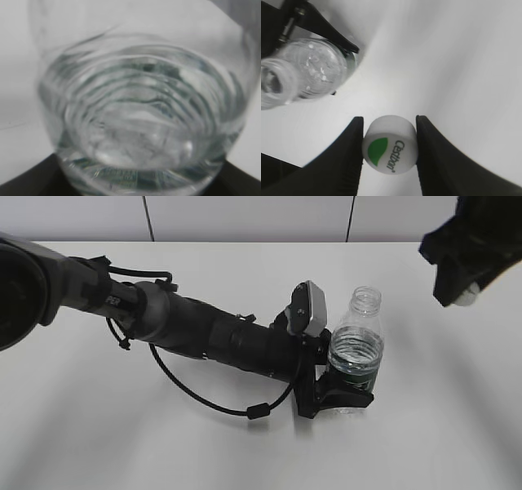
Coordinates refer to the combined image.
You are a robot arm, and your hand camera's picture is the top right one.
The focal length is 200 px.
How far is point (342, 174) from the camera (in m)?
0.069
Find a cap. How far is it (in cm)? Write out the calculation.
Location: (390, 150)
Edges: (390, 115), (390, 174)
Size in the image = 174 - 115 = 59 px
Physical size ≈ 3.2 cm
Distance = focal length · physical size / size in the image = 200 · 3.2 / 59 = 10.8 cm
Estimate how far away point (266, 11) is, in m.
0.181
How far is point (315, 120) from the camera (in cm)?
30.2
